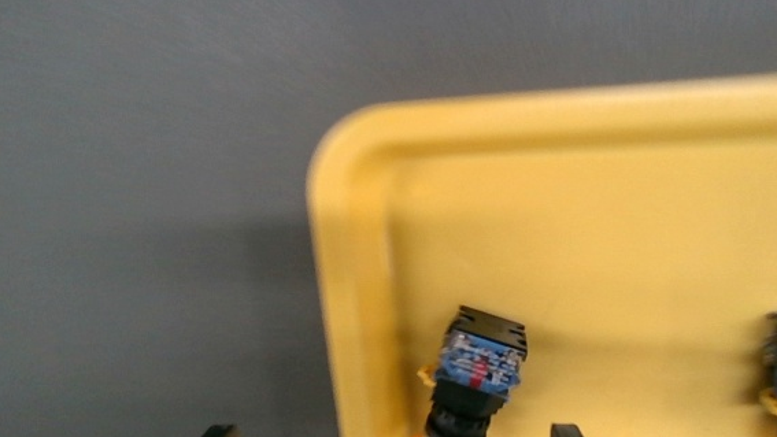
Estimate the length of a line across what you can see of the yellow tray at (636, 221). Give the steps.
True span ≈ 19.8 cm
Opposite edges: (327, 328), (764, 327)
Span in the image = sqrt((764 - 327)^2 + (328 - 327)^2) = 437 px
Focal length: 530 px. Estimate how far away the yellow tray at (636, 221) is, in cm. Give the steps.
Distance = focal length * true span / span in the image = 530 * 19.8 / 437 = 24.0 cm
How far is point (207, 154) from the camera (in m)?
0.260
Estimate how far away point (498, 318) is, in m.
0.250
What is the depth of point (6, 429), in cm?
33.5
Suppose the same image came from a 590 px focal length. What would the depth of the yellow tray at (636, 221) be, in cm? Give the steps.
Distance = focal length * true span / span in the image = 590 * 19.8 / 437 = 26.7 cm
